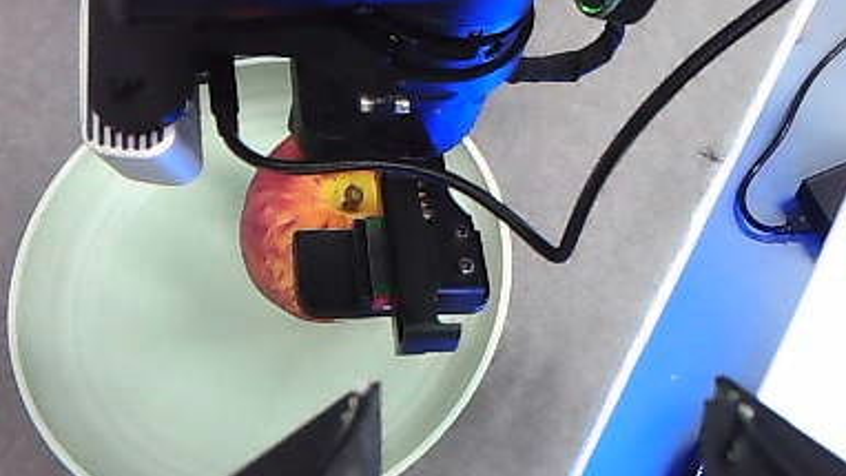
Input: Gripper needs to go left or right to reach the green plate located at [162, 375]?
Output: left
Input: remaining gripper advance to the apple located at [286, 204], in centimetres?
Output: 22
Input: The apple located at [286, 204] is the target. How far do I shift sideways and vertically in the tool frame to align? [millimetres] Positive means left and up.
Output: 92, -51
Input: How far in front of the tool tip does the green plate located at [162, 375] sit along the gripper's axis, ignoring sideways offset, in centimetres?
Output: 25
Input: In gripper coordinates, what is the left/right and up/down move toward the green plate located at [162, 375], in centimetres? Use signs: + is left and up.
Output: 16, -13
